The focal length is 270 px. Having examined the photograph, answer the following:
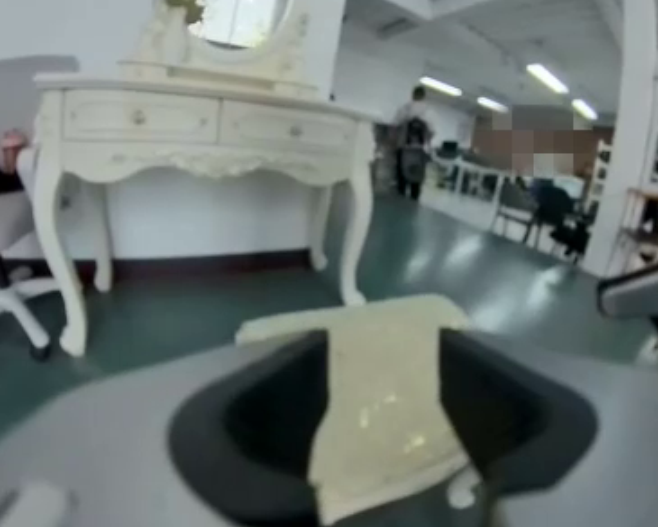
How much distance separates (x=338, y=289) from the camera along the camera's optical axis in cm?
122.0

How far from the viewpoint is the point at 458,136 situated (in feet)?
18.365

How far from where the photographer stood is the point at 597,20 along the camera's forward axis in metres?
1.223

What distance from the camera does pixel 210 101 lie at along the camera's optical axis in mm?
584

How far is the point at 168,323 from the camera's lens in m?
0.916

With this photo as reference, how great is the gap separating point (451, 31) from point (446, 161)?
3.522 metres

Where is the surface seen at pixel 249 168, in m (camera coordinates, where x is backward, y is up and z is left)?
(-0.696, 0.245, 0.219)

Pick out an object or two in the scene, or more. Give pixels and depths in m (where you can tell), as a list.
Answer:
- stool [379,358]
- dressing table [204,123]: 0.606 m

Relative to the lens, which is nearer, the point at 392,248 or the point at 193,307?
the point at 193,307

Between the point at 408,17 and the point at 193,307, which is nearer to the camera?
the point at 193,307

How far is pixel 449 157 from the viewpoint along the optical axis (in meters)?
5.637

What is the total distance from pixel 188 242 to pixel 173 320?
1.132 feet

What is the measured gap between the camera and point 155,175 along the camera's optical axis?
95.2 cm

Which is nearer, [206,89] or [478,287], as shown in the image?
[206,89]

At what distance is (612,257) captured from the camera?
125.4 cm

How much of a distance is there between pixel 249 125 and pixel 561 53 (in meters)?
4.645

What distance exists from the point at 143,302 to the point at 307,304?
630 millimetres

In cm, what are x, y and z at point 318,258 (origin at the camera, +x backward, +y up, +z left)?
(-132.4, 2.0, 5.3)
